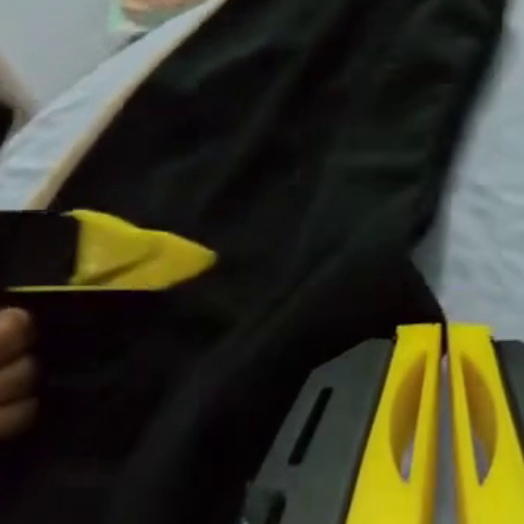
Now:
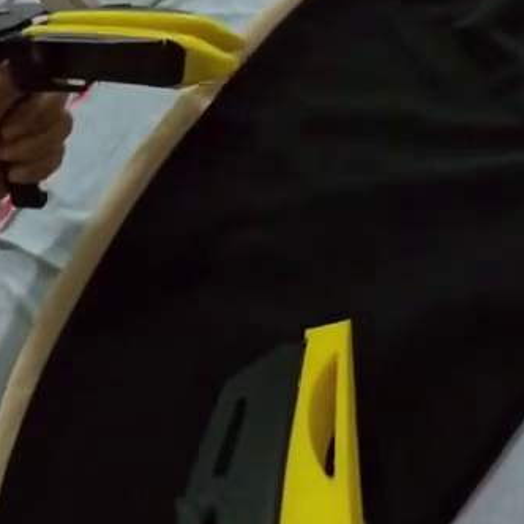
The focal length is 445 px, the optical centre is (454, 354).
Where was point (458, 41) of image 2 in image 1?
[211, 198]
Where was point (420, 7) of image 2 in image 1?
[187, 151]
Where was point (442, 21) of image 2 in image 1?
[203, 169]
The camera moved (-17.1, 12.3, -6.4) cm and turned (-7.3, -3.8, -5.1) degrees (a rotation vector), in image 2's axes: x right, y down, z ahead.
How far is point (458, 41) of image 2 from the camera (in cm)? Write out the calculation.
Match in image 1: (211, 198)
Lens distortion: too large to triangulate
Estimated depth ≈ 38.2 cm
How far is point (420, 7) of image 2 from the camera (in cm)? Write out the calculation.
Match in image 1: (187, 151)
Lens distortion: too large to triangulate
Estimated depth ≈ 40.0 cm
